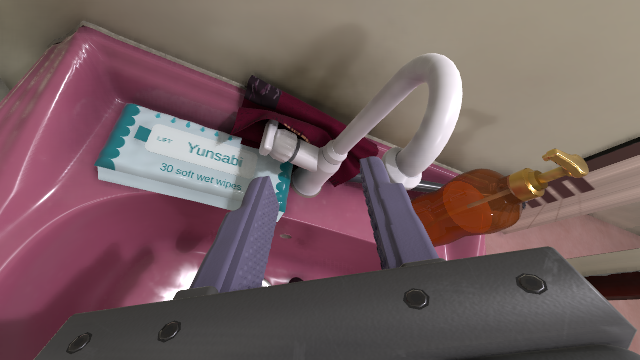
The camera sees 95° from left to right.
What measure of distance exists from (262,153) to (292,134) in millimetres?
33

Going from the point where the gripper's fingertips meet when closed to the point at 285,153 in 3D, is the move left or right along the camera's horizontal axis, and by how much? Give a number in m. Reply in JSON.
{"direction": "left", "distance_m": 0.031}

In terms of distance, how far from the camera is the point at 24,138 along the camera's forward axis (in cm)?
23.0

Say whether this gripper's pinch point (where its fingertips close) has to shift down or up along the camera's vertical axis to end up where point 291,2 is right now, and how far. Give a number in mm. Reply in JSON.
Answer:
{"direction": "up", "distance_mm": 132}

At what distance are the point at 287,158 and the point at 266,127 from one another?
3.6 centimetres

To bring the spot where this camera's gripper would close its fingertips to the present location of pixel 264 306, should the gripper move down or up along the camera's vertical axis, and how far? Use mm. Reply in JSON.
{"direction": "down", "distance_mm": 24}

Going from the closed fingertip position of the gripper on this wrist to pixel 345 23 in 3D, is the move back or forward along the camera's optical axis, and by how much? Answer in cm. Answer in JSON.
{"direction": "forward", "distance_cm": 7.4}

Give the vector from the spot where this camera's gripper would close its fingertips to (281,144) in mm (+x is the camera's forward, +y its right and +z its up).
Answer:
(118, -34, 34)

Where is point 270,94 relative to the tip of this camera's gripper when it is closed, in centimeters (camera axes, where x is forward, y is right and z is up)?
(13.1, -4.6, 8.4)

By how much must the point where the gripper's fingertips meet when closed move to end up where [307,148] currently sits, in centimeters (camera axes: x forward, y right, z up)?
(13.3, -1.1, 3.2)

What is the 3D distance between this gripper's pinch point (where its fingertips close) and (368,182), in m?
0.036

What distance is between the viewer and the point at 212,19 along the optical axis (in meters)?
0.238

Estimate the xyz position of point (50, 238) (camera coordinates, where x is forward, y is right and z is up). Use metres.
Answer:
(0.239, -0.218, -0.047)

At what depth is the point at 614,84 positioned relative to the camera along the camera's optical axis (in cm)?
24.5

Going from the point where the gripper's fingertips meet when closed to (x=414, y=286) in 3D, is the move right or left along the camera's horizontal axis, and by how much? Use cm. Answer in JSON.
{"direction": "right", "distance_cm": 2.0}

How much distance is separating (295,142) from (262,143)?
30 mm

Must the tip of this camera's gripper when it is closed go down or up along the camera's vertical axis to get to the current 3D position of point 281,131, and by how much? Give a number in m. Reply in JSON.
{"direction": "up", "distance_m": 0.047}

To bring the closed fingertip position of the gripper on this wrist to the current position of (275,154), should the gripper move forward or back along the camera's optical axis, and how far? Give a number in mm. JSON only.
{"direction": "forward", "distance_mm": 123}

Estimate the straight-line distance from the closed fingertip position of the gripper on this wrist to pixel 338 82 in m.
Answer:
0.159

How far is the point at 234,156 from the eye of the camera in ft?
0.995
